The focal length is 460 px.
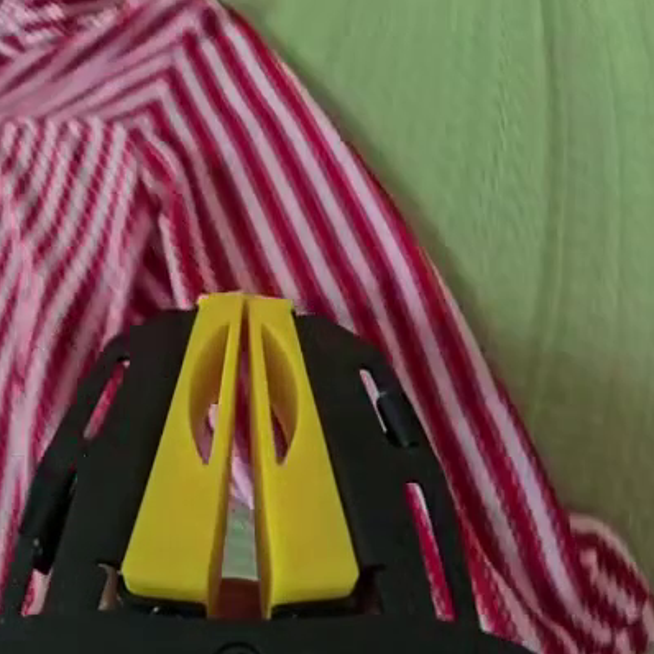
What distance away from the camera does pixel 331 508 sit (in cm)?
7.3

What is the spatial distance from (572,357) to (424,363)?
84 mm

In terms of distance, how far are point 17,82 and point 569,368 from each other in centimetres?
39.3

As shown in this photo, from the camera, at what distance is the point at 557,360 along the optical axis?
22.7 cm

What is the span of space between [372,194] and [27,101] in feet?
0.801

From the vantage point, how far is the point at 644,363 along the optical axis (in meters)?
0.226

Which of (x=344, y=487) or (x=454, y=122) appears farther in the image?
(x=454, y=122)

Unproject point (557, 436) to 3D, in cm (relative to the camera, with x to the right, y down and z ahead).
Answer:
(11.7, 5.4, 22.0)

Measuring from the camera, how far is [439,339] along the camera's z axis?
0.702ft

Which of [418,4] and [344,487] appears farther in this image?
[418,4]

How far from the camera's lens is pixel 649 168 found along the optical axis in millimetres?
245

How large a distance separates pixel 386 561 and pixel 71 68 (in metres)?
0.336

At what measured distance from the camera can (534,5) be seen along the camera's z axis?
267 mm

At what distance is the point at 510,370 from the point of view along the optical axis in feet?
0.740

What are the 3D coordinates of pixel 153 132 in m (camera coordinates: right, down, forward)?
(-0.098, -0.114, 0.243)

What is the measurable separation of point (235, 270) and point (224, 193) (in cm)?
4.4

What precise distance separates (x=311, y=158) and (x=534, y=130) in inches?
5.33

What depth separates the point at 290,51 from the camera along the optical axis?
26.4 centimetres

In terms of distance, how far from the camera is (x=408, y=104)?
254 millimetres

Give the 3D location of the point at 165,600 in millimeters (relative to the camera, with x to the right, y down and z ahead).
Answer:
(-22, 40, 58)
